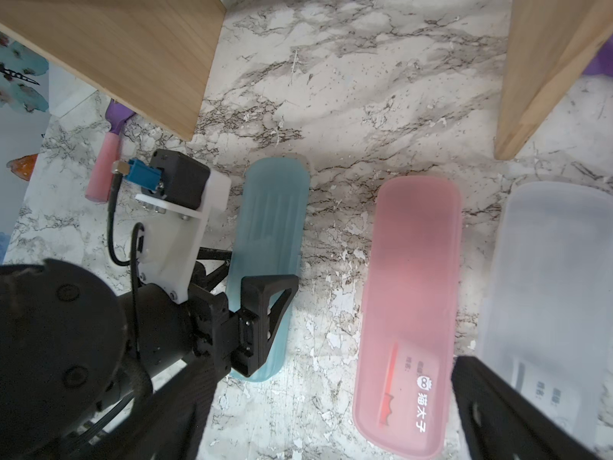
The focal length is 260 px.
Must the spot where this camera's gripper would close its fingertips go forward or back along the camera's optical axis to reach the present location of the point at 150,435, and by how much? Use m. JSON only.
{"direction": "back", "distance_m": 0.025}

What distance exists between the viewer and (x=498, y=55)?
236 millimetres

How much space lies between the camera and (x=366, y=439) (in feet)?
0.701

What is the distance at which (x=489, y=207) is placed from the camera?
21.8 centimetres

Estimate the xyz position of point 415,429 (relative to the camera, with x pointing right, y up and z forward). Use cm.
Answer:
(8.8, -15.0, 20.1)

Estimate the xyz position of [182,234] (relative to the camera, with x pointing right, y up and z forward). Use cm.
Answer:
(-8.8, -0.3, 19.2)

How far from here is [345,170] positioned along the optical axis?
27.8cm

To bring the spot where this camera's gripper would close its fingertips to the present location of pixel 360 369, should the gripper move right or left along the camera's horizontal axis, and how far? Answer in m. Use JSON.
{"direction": "right", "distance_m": 0.040}

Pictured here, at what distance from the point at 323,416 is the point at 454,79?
33.6 cm

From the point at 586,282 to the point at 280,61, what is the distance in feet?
1.254

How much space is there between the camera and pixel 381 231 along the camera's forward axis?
0.240m

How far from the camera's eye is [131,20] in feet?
0.949

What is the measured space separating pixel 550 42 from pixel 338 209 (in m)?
0.190

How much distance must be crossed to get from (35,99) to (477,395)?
2.747ft

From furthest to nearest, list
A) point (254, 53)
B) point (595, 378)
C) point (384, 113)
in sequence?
point (254, 53)
point (384, 113)
point (595, 378)

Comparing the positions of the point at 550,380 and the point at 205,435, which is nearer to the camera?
the point at 550,380

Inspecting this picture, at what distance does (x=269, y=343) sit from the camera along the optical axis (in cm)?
20.3

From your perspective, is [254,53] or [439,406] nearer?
[439,406]

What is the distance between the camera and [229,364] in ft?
0.648

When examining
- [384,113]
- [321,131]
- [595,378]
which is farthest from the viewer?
[321,131]

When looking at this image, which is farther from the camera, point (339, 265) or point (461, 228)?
point (339, 265)

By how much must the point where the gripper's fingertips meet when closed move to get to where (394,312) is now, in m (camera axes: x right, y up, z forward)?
(0.069, -0.017, 0.123)

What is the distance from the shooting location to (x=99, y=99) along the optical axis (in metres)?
0.487

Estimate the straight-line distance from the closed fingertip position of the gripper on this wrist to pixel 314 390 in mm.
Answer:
185

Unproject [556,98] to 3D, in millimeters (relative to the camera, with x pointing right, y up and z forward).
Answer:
(148, 73, 140)

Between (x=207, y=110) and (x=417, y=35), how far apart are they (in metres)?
0.283

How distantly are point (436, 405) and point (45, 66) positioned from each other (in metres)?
0.869
